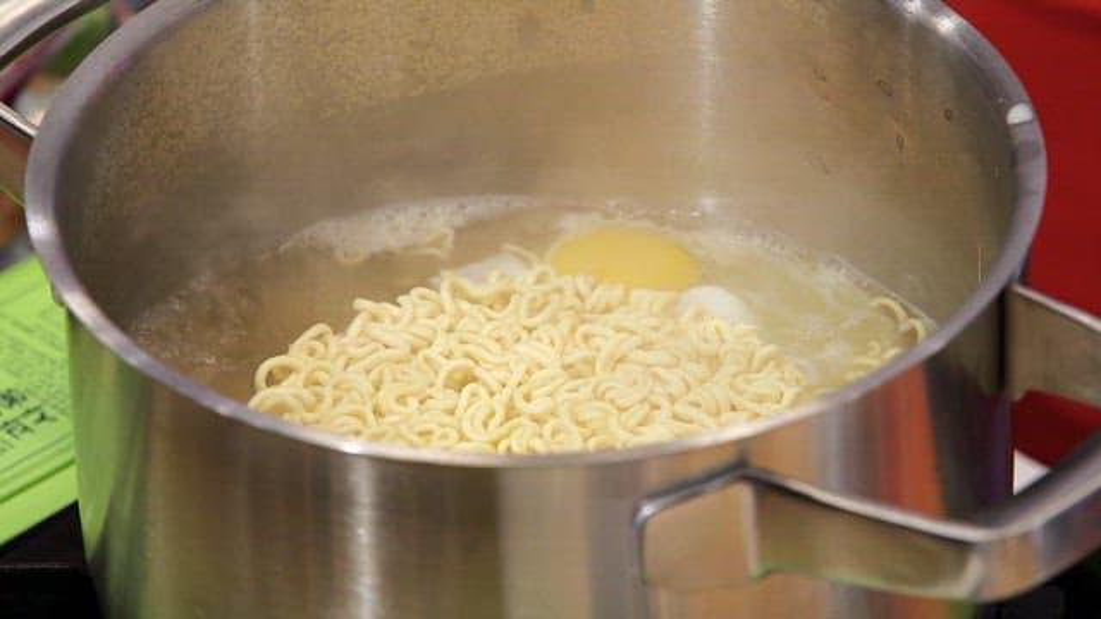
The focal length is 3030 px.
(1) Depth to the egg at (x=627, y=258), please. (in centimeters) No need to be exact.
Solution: 74 cm
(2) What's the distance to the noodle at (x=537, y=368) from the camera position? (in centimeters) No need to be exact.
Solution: 67 cm
